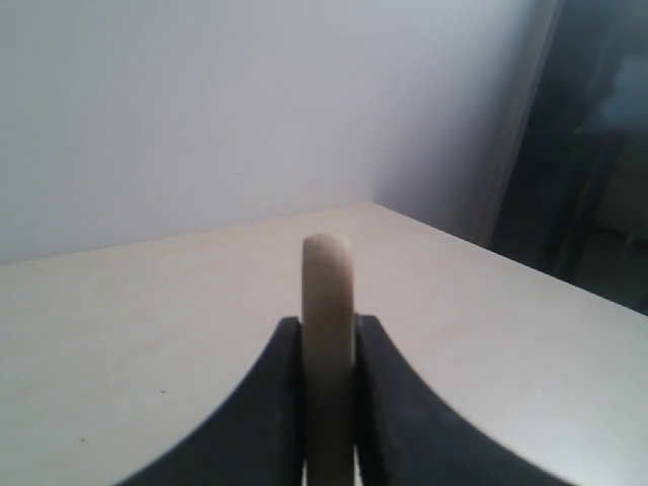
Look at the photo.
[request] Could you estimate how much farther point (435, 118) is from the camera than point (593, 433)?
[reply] 62.5 cm
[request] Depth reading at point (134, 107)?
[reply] 55.5 cm
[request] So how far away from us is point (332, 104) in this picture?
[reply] 79.4 cm
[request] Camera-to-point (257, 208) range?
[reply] 75.6 cm
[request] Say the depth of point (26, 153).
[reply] 49.1 cm
